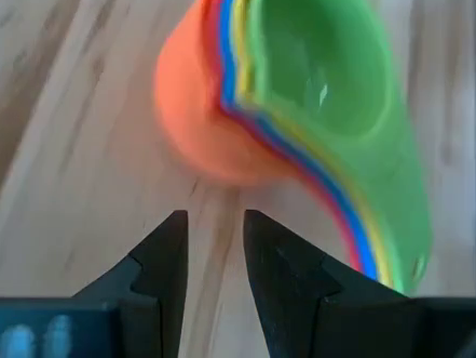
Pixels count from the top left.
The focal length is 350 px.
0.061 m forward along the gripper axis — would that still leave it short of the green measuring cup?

no

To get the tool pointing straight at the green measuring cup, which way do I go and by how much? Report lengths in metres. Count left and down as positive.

-0.04, -0.04

